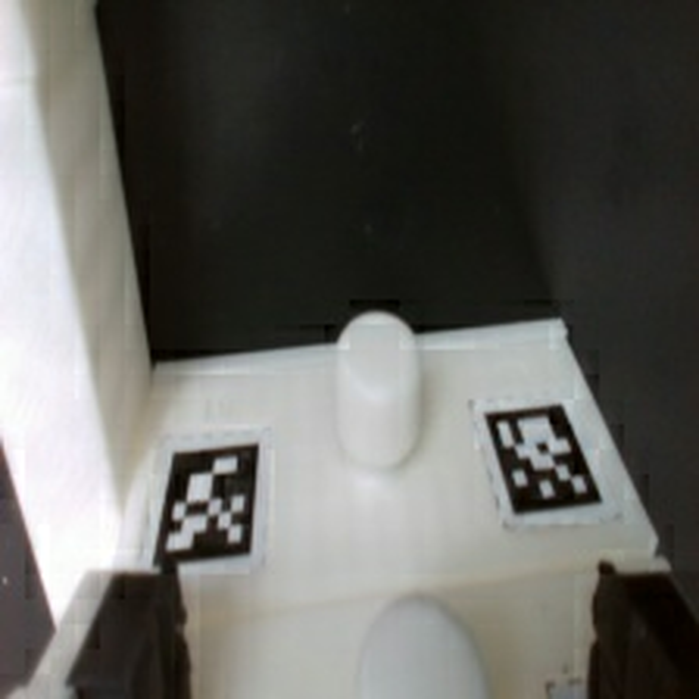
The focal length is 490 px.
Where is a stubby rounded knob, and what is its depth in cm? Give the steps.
Position in the image: (376, 354)
Endpoints: (338, 390), (419, 390)
Apparent span = 419 - 338 = 81 px
True span ≈ 1.7 cm
Distance = focal length · true span / apparent span = 490 · 1.7 / 81 = 10.3 cm
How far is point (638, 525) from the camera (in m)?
0.11
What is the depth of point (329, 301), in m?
0.13
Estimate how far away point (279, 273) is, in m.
0.13
